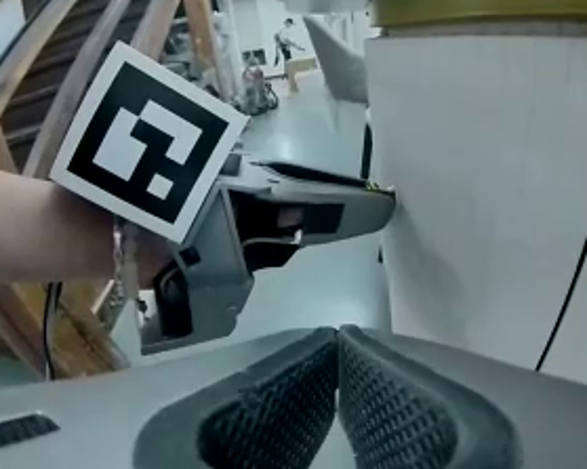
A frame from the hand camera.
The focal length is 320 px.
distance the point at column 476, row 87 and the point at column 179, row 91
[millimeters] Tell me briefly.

Estimated: 138 mm.

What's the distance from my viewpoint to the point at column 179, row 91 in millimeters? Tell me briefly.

Maybe 126 mm.

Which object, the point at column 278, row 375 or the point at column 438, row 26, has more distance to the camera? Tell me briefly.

The point at column 438, row 26 is deeper.

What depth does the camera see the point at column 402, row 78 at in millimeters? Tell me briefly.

174 mm or so.

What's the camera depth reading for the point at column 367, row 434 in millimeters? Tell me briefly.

Roughly 94 mm.

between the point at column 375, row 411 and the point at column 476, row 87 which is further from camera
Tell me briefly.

That's the point at column 476, row 87.

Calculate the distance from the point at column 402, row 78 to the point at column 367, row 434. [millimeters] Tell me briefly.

About 184 mm, straight-line.

